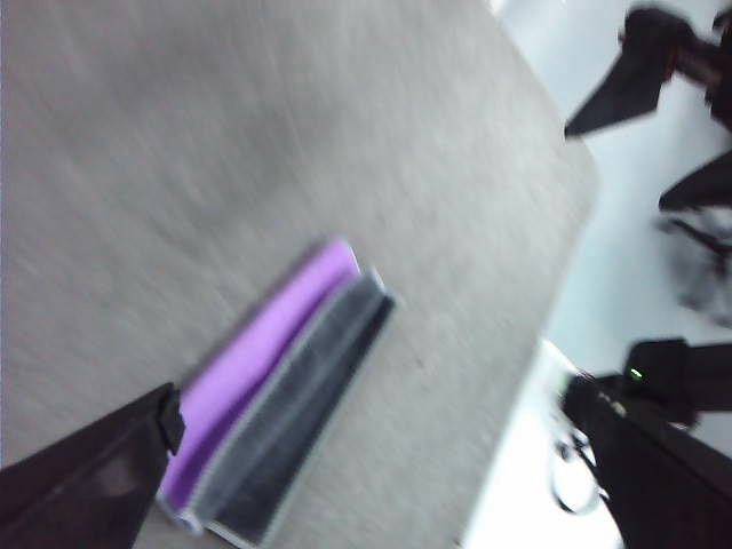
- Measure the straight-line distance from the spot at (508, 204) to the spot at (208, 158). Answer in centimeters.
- That's roughly 38.1 centimeters.
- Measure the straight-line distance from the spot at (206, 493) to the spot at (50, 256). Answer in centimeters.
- That's roughly 19.1 centimeters.
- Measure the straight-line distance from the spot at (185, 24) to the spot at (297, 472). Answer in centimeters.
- That's roughly 39.4 centimeters.
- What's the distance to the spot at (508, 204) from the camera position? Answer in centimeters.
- 66.4 centimeters from the camera.
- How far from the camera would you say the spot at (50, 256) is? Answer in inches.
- The camera is 14.0 inches from the spot at (50, 256).
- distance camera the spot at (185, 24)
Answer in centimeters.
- Looks like 46.2 centimeters.
